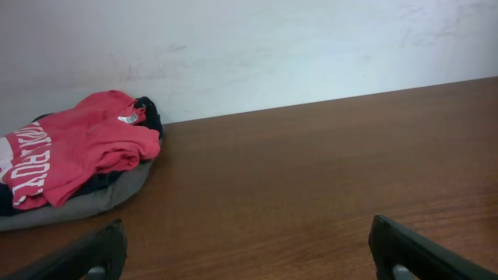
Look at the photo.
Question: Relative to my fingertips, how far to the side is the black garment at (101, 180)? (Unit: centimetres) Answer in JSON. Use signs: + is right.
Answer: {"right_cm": -21}

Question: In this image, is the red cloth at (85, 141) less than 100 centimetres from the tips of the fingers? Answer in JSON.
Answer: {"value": true}

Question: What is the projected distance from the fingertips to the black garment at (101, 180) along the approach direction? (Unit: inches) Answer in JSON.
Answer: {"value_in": 9}

